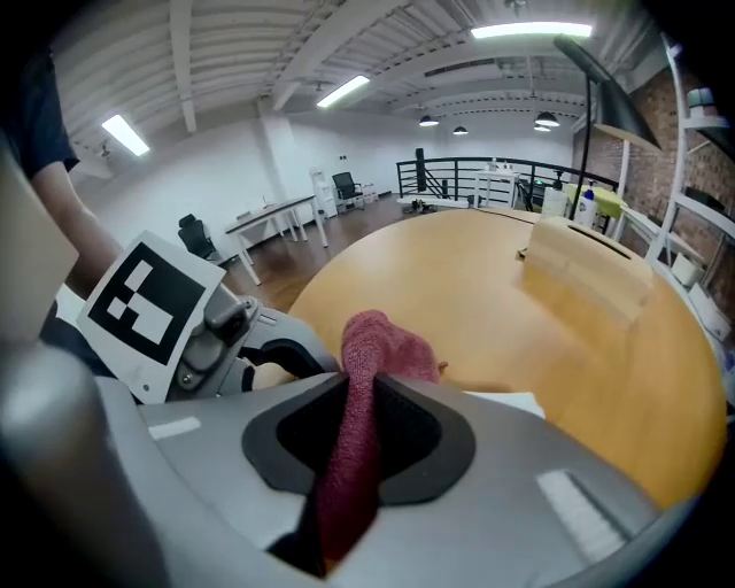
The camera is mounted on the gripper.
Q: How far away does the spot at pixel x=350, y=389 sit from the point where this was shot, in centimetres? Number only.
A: 9.5
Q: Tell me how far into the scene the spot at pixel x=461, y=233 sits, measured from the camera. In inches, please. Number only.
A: 16.1
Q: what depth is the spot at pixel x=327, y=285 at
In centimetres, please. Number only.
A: 33.3
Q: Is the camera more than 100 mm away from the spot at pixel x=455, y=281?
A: Yes.
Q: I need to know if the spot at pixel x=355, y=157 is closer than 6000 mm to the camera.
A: Yes.
